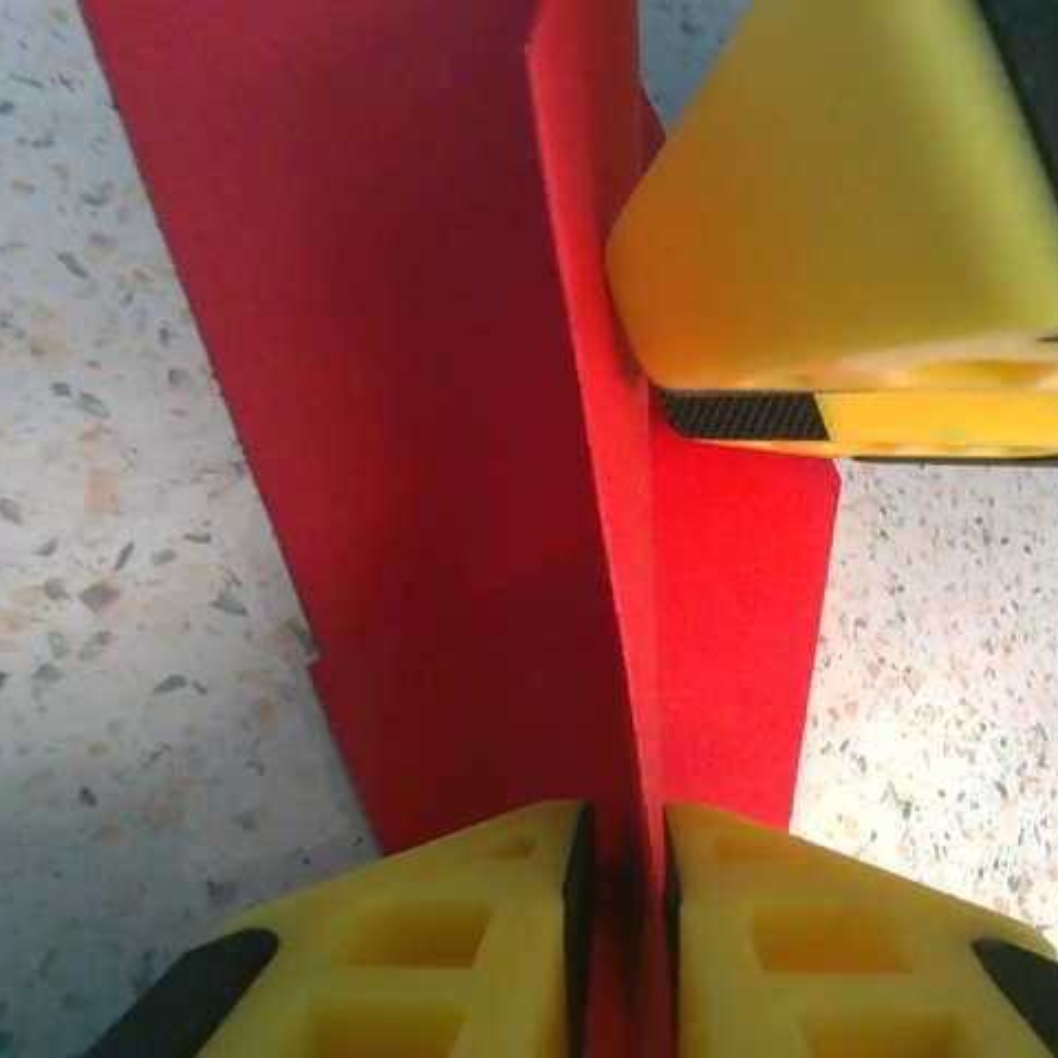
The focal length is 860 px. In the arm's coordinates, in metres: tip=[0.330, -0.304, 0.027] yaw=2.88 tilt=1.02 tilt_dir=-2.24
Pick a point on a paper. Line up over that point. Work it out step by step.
Paper: at (459, 439)
Spot straight below the gripper: (588, 846)
Offset right in the picture ≈ -0.019 m
Offset up in the picture ≈ 0.051 m
Picture right, in the arm's axes = (cos(yaw), sin(yaw)) = (cos(2.88), sin(2.88)) = (-0.966, 0.259)
Picture up, in the arm's axes = (-sin(yaw), cos(yaw)) = (-0.259, -0.966)
Move = offset right × picture right + offset up × picture up = -0.019 × (-0.966, 0.259) + 0.051 × (-0.259, -0.966) = (0.005, -0.054) m
Target = tip + move = (0.330, -0.304) + (0.005, -0.054) = (0.335, -0.358) m
Distance to move = √(0.005² + (-0.054)²) = 0.054 m
Lined up already (within 0.02 m)? 0.054 ≥ 0.02, so no
